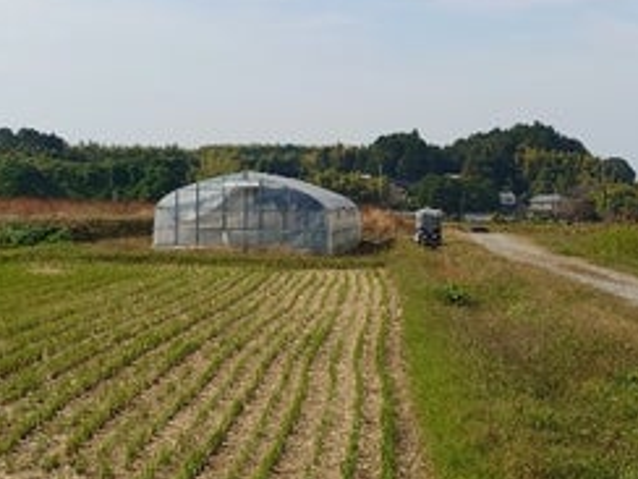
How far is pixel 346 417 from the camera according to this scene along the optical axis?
36.5 feet

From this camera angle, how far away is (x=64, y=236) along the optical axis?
139 feet

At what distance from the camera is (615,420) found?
10.2m

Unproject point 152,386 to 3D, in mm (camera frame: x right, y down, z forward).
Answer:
(-1666, 1466, 13083)

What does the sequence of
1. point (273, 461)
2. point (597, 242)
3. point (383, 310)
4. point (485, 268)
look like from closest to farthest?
1. point (273, 461)
2. point (383, 310)
3. point (485, 268)
4. point (597, 242)

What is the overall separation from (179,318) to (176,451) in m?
10.4

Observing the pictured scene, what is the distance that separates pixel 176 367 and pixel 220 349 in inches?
63.0

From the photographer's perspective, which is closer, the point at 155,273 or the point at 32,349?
the point at 32,349

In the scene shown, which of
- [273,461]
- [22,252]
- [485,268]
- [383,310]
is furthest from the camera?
[22,252]

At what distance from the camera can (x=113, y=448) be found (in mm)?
9670

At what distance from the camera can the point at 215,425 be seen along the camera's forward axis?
35.2 ft

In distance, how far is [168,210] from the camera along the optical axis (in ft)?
134

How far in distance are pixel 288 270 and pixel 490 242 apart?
70.9 ft

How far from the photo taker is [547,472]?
8.02m

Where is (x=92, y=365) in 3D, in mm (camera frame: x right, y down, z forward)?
(-2501, 1385, 14407)

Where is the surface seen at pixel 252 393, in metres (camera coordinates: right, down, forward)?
(-0.64, 1.48, 12.53)

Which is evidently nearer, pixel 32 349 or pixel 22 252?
pixel 32 349

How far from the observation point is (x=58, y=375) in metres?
13.7

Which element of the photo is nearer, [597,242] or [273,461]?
[273,461]

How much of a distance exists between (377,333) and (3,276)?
1179 cm

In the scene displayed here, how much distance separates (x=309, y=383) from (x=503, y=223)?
6605cm

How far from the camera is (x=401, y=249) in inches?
1608

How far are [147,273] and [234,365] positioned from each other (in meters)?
15.7
